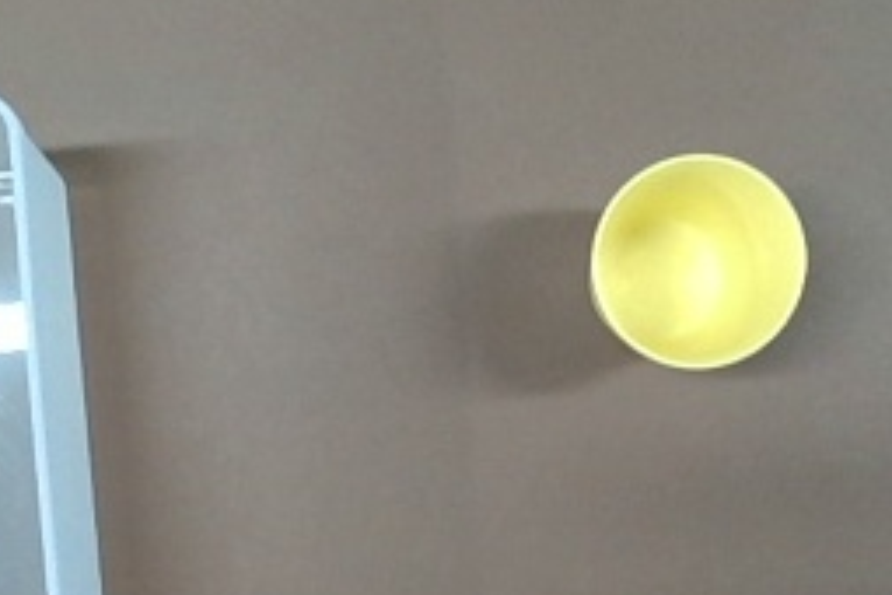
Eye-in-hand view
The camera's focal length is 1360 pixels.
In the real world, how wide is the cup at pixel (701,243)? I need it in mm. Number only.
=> 89
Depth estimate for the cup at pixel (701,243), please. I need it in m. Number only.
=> 0.563
